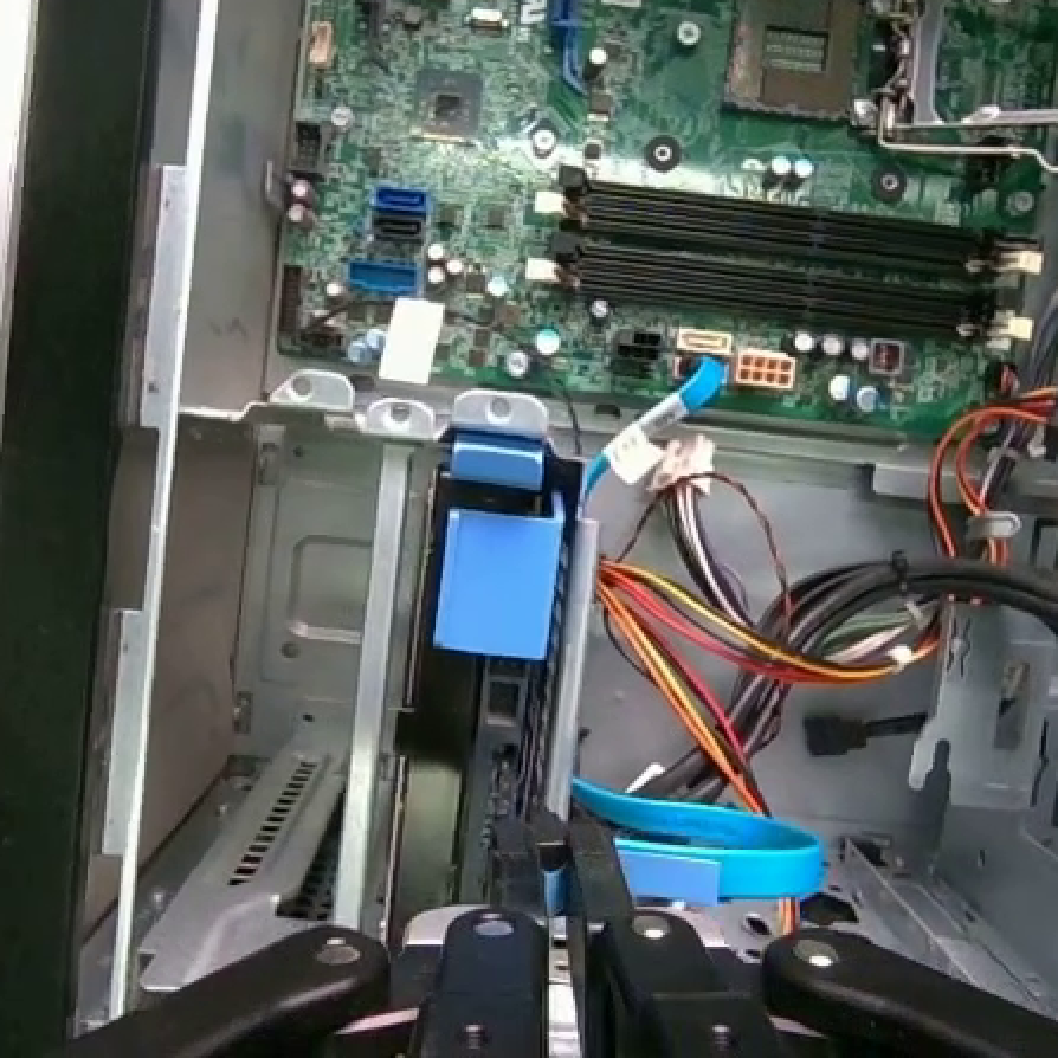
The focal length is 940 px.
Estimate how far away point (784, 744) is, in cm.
33.2
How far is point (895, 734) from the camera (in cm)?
32.9
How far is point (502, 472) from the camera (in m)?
0.17
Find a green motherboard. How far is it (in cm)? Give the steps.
Pixel: (682, 76)
Endpoints: (298, 108), (1040, 186)
Span in pixels = sqrt((1040 - 298)**2 + (186 - 108)**2) = 746 px
Physical span ~ 24.3 cm
Depth = focal length * physical span / span in pixels = 940 * 24.3 / 746 = 30.6 cm
